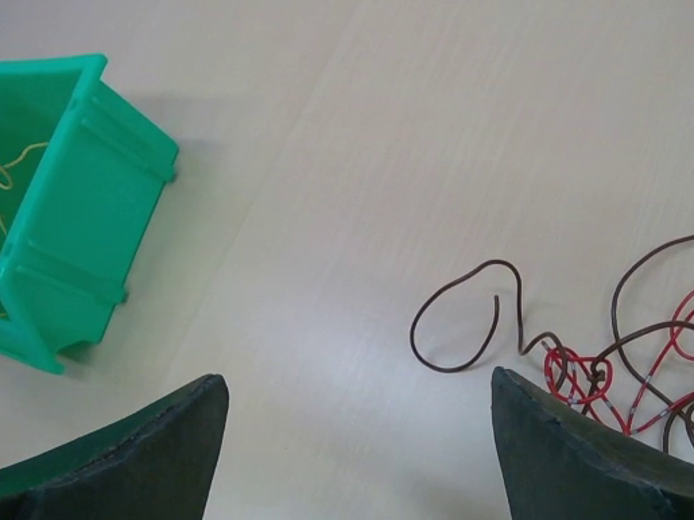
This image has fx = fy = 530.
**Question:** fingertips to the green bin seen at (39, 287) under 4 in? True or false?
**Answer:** False.

